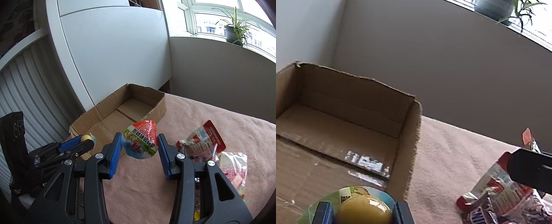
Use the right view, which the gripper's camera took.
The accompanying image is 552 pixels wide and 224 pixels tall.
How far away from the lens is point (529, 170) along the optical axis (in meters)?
0.128

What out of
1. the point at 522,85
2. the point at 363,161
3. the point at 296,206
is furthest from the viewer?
the point at 522,85

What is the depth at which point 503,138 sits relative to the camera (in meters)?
0.928

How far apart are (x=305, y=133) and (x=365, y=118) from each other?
0.081 m

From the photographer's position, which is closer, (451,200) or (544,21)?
(451,200)

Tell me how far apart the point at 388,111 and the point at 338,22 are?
507 millimetres

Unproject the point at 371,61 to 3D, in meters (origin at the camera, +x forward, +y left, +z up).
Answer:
(0.810, 0.129, 0.159)

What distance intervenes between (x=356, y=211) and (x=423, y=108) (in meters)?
0.778

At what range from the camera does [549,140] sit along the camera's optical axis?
93.5 cm

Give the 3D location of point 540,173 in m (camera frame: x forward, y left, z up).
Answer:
(0.121, -0.065, -0.029)

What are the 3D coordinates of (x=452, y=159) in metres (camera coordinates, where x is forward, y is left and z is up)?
(0.360, -0.055, -0.063)

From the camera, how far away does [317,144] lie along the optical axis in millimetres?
281

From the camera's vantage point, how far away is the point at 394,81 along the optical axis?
33.03 inches

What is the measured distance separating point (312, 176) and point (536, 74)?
2.638 feet

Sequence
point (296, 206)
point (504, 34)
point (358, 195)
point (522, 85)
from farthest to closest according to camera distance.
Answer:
1. point (522, 85)
2. point (504, 34)
3. point (296, 206)
4. point (358, 195)

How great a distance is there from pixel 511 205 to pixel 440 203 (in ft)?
0.289

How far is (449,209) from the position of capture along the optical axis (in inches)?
10.97

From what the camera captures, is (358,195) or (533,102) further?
(533,102)

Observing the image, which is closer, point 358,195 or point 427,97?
point 358,195

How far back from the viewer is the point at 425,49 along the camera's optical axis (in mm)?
795

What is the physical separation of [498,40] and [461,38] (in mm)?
119

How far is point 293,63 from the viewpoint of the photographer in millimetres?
299

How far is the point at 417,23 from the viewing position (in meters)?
0.761
